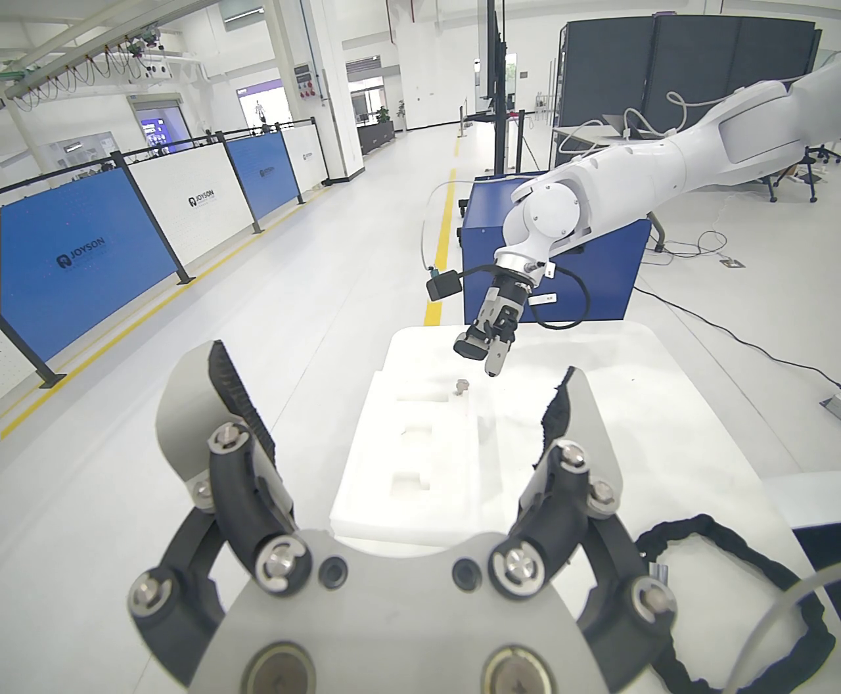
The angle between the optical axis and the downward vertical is 54°.
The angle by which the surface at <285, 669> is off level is 29°.
